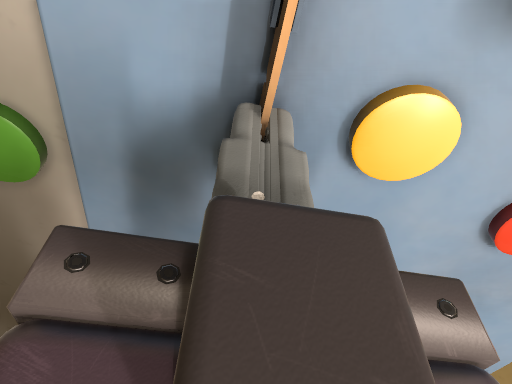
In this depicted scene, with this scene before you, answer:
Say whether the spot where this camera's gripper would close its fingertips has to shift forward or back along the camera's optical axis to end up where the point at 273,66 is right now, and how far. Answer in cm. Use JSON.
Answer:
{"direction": "back", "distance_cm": 3.3}

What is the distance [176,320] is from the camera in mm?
62

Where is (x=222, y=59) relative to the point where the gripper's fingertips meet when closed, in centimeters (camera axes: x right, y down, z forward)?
(-1.6, -3.1, -0.6)

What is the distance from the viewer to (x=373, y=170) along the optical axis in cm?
17.7

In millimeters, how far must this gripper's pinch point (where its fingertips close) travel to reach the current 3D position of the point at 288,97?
23

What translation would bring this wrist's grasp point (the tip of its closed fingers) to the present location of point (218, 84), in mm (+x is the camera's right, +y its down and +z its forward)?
(-19, -23, 2)

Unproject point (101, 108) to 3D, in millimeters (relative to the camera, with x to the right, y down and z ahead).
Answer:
(-77, -42, 168)

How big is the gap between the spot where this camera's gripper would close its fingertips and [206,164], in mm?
47

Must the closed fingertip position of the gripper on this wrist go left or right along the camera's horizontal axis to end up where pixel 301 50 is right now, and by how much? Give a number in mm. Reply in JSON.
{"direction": "right", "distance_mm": 18}

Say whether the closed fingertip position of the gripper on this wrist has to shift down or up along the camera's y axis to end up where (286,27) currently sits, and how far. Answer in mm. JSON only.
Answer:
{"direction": "up", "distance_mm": 28}

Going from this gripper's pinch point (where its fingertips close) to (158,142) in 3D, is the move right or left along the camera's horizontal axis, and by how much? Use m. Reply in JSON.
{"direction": "left", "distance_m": 0.054}

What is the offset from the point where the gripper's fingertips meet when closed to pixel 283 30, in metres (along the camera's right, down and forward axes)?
(0.008, -0.027, -0.041)

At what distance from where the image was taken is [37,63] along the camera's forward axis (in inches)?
6.37

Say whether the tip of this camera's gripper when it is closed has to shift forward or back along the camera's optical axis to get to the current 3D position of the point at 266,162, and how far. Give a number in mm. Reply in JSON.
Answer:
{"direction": "back", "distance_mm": 38}

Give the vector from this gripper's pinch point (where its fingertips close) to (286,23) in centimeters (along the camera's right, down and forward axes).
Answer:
(0.9, -2.9, -4.3)

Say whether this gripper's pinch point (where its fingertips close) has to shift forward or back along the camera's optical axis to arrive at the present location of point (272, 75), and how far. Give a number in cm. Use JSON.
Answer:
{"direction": "back", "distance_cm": 3.1}

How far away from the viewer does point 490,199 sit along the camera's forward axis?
0.202 m

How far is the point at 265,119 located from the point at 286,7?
4.2 centimetres
